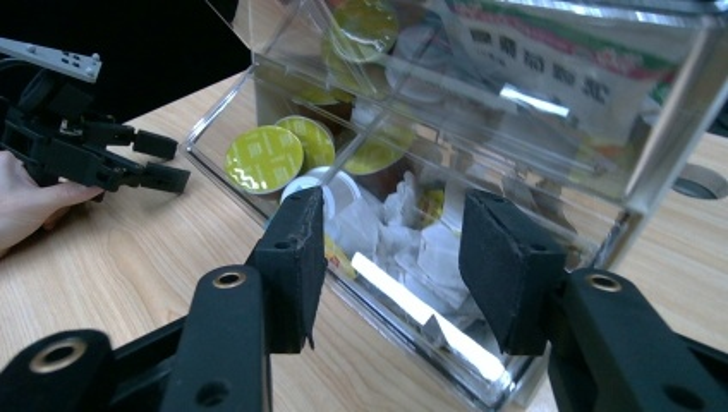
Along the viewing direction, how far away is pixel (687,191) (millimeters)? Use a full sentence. The range from the camera to pixel (687,191) is 315 millimeters.
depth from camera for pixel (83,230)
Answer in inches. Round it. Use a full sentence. The distance between the lens and pixel (83,230) is 13 inches.
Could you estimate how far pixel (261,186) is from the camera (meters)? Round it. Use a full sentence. In camera coordinates, pixel (261,186) has a depth of 0.24 meters.
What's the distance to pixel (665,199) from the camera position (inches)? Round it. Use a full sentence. From the viewpoint of this photo, pixel (665,199) is 12 inches away.
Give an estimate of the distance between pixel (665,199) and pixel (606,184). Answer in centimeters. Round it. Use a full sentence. The real-world distance between pixel (665,199) and pixel (606,184) is approximately 23 centimeters.
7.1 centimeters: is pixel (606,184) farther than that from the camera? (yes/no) Yes
